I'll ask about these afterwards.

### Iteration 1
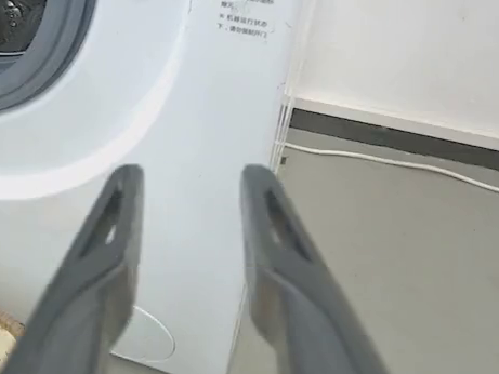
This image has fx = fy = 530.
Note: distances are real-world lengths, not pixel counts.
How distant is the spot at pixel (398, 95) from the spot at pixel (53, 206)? About 64.7 centimeters.
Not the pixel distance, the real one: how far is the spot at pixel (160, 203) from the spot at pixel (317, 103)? About 58.8 centimeters.

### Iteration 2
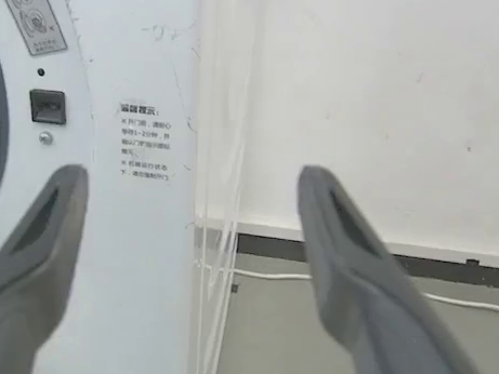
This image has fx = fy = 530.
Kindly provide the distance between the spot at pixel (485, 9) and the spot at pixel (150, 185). About 63.5 centimeters.
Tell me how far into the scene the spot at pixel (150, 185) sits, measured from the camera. About 31.4 centimeters.
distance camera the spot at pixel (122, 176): About 31.2 centimeters.

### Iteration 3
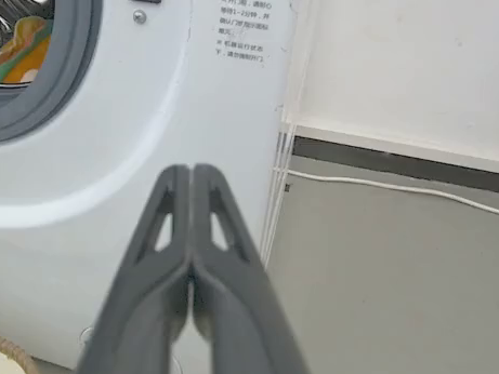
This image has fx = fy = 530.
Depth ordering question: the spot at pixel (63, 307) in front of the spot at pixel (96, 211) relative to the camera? No.
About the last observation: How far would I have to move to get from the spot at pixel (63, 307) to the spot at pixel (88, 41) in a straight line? About 29.1 centimeters.
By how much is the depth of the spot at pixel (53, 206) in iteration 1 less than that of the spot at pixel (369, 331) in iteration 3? 28.8 centimeters.
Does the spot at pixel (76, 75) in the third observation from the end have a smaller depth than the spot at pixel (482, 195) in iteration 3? Yes.
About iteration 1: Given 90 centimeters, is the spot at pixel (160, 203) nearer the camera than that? Yes.
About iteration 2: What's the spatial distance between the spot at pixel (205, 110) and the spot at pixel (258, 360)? About 56.7 centimeters.
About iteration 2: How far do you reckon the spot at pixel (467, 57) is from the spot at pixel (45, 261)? About 81.3 centimeters.
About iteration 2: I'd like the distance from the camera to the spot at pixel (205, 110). About 30.6 centimeters.
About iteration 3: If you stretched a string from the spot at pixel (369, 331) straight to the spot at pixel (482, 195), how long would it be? About 36.8 centimeters.
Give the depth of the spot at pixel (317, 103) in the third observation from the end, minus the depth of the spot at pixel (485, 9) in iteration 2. 18.9 centimeters.
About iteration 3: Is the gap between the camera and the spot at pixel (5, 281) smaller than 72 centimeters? Yes.
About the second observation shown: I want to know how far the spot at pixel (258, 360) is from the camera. About 78.9 centimeters.
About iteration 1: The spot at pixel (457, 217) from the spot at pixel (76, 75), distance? About 68.1 centimeters.
